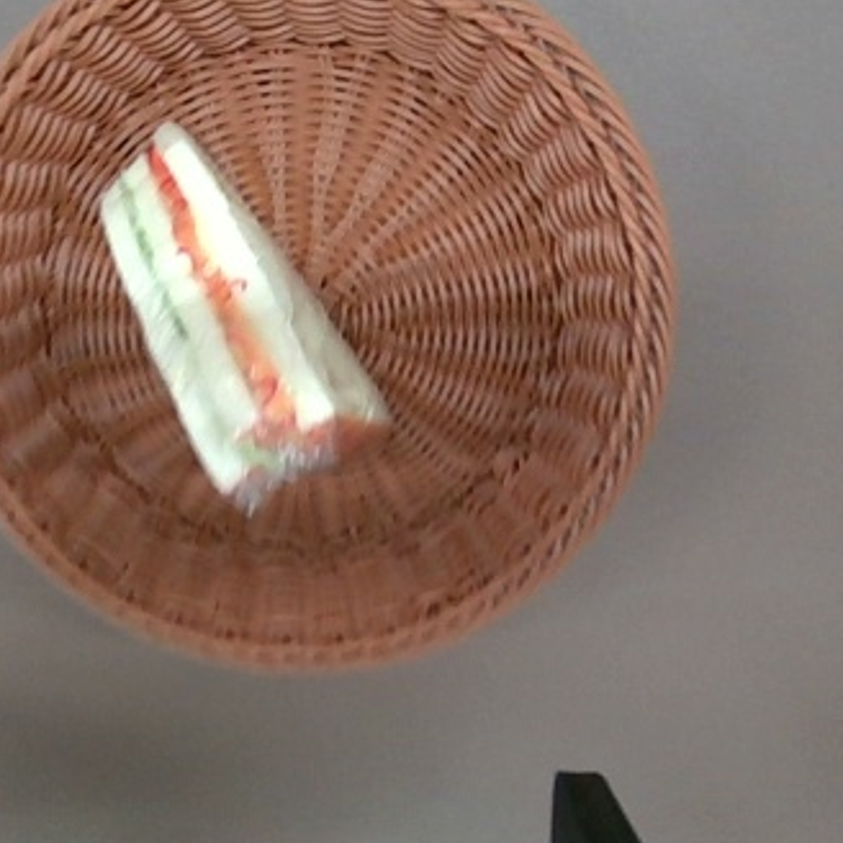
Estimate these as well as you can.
<question>Would you need to subtract from the sandwich near x=237, y=314's x-coordinate to reach the centre's x?
1) no
2) yes</question>
<answer>1</answer>
<question>To get rid of the sandwich near x=237, y=314 with a single half-width crop, which side should I cut away, right or left?
1) right
2) left</question>
<answer>2</answer>
